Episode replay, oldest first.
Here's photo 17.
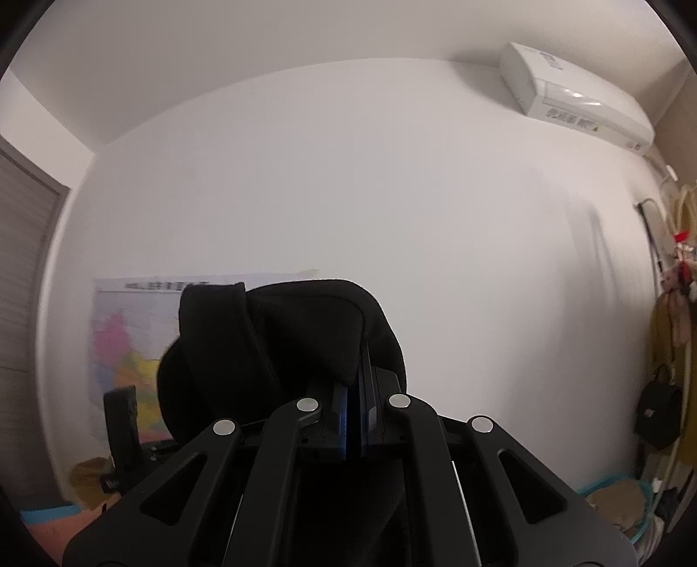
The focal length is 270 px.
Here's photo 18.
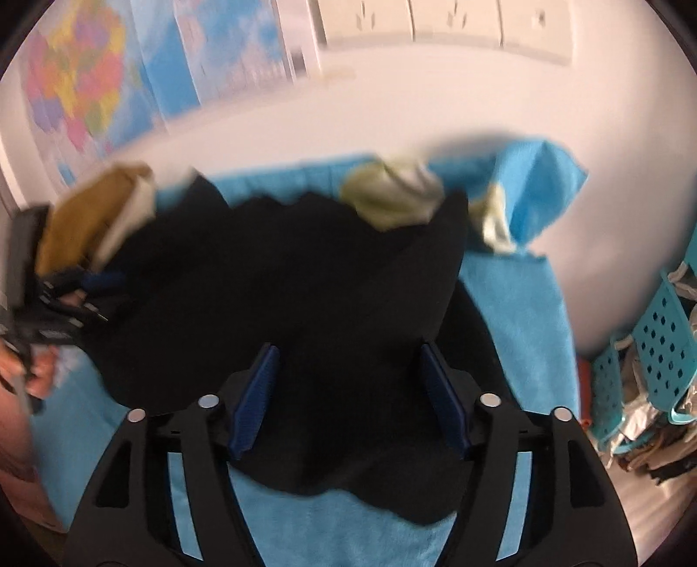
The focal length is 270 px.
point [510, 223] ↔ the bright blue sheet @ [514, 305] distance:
98 mm
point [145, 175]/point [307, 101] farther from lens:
point [145, 175]
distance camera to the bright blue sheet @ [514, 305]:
174 mm
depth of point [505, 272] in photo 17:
546 mm
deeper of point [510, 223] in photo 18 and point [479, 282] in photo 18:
point [510, 223] in photo 18
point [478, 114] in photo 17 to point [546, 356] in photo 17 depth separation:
211 mm
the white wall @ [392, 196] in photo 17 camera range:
628 mm
